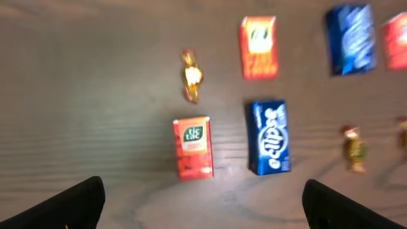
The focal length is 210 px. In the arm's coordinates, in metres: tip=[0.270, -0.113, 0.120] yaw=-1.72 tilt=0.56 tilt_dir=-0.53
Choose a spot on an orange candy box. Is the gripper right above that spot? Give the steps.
Orange candy box: at (193, 147)
Spot straight below the gripper: (181, 155)
Gap right in the picture ~ 0.013 m
Gap up in the picture ~ 0.009 m
Picture right, in the arm's axes = (cos(yaw), sin(yaw)) = (cos(-1.72), sin(-1.72)) = (-0.149, -0.989)
Picture up, in the arm's axes = (-sin(yaw), cos(yaw)) = (0.989, -0.149)
Move = gap right * picture right + gap up * picture up = 0.013 * (-0.149, -0.989) + 0.009 * (0.989, -0.149) = (0.007, -0.014) m
Target = tip + move = (0.270, -0.113) + (0.007, -0.014) = (0.277, -0.127) m
Length of the move = sqrt(0.007**2 + (-0.014)**2) = 0.016 m
Lined up (within 0.02 m)? 0.016 < 0.02, so yes
